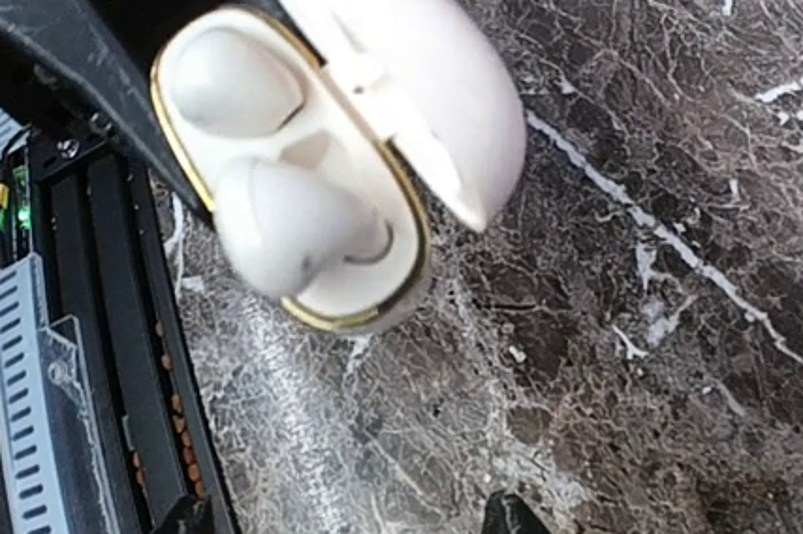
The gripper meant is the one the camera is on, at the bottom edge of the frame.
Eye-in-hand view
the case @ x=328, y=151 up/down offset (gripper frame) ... up by 0.06m
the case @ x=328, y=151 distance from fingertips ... 0.06m
